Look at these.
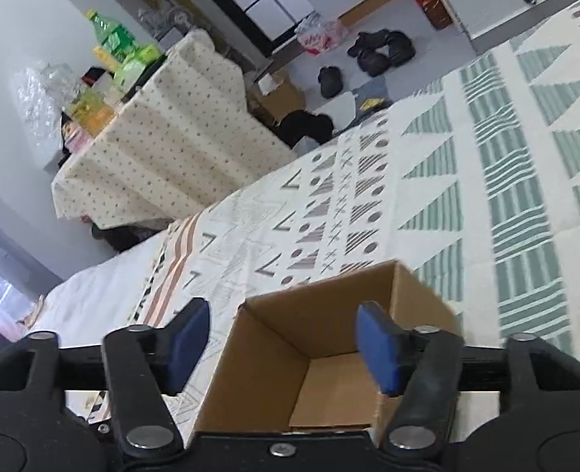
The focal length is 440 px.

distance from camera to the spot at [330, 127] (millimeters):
1685
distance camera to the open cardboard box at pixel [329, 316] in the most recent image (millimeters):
329
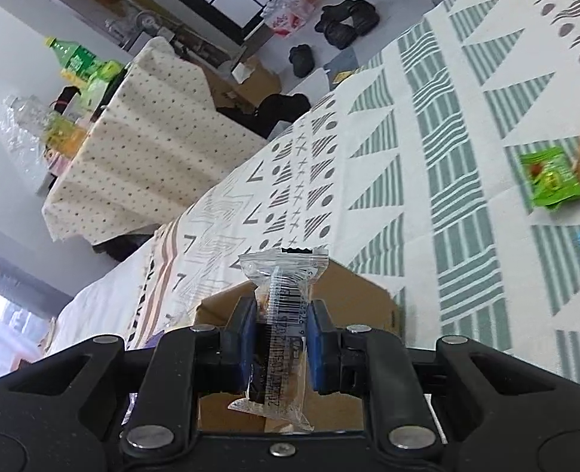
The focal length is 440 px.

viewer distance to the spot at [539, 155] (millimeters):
277
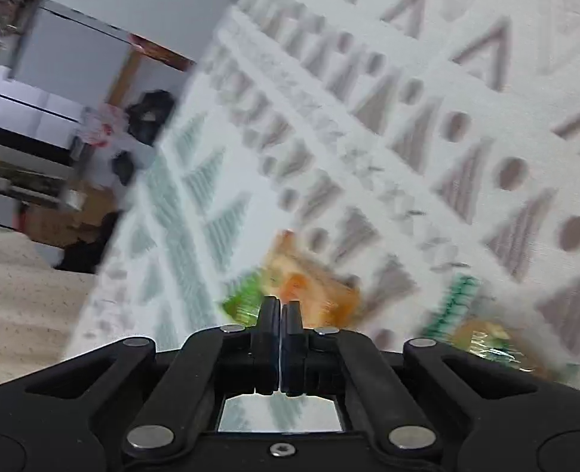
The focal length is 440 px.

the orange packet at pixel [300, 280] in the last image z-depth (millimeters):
273
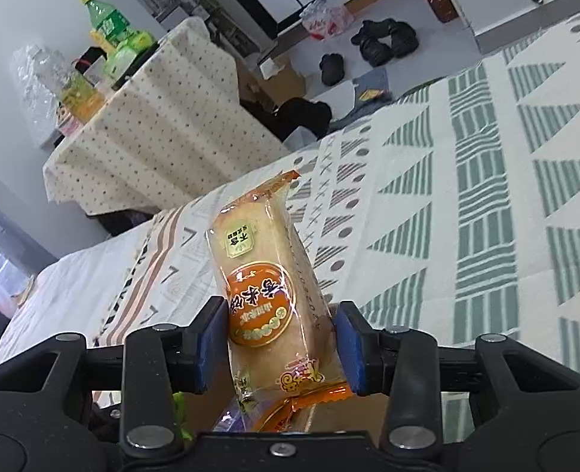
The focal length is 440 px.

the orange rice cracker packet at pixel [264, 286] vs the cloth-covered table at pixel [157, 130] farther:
cloth-covered table
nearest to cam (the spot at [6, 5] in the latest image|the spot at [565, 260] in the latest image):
spot at [565, 260] in the latest image
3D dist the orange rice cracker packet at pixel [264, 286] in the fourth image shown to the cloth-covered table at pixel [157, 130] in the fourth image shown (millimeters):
857
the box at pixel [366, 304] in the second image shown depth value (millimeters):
290
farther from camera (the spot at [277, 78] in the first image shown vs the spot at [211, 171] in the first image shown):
spot at [277, 78] in the first image shown
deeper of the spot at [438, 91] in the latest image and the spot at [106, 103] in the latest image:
spot at [106, 103] in the latest image
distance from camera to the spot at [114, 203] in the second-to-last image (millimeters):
2041
